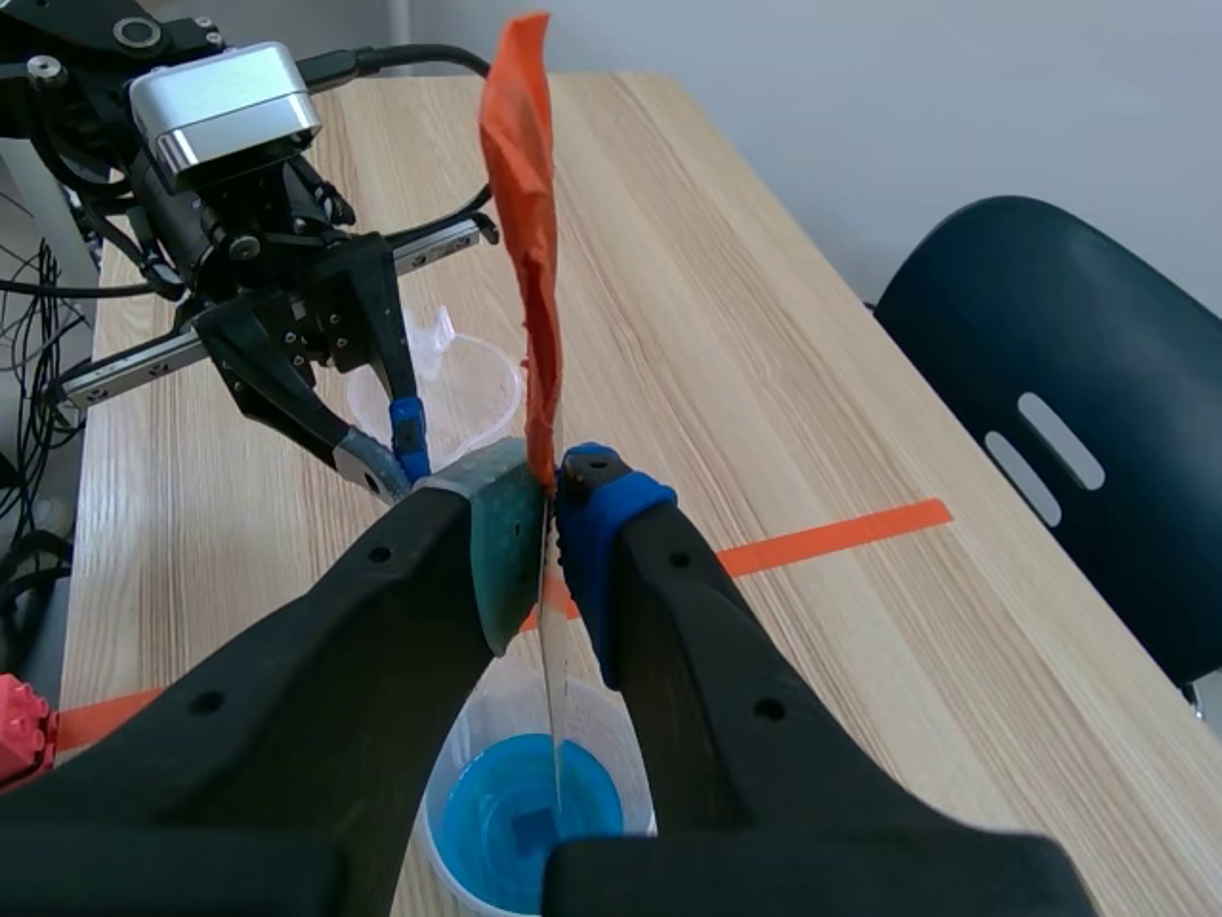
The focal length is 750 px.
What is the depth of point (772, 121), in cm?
110.5
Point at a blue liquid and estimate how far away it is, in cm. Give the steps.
Position in the image: (499, 835)
Endpoints: (457, 880), (590, 756)
Span in the image = √((590 - 457)² + (880 - 756)²) = 182 px
Real span ≈ 7.7 cm
Depth = focal length · real span / span in the image = 750 · 7.7 / 182 = 31.7 cm
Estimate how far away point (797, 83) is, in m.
1.051
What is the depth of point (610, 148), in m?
0.777
